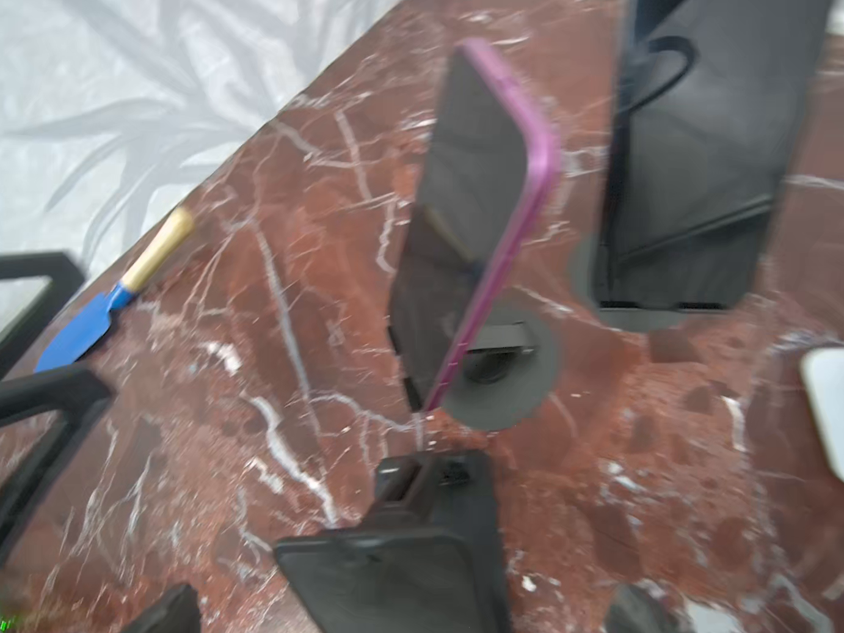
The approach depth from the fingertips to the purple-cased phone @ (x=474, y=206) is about 9.2 cm.
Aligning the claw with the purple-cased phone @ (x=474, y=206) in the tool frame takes 2.5 cm to the right and 7.0 cm up.
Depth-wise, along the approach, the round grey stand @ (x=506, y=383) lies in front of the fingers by 16.4 cm.
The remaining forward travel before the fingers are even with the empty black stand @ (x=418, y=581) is 3.0 cm.
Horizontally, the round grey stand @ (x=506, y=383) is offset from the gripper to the right.
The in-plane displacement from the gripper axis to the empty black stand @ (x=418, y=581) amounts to 0.5 cm to the right and 3.2 cm down.
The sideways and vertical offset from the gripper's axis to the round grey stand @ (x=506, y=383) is 6.3 cm to the right and 3.5 cm down.
